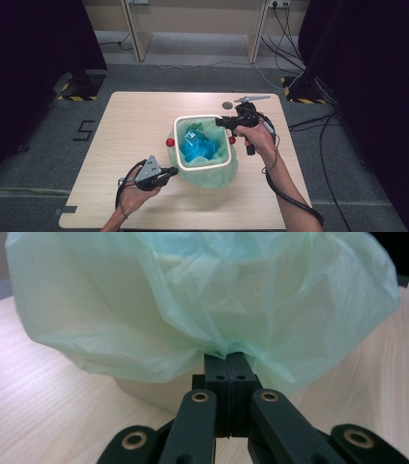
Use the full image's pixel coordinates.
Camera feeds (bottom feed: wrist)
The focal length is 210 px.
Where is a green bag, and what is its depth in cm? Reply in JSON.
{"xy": [202, 295], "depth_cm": 8.9}
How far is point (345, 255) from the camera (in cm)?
9.0
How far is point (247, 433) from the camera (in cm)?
8.3
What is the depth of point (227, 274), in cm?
8.7
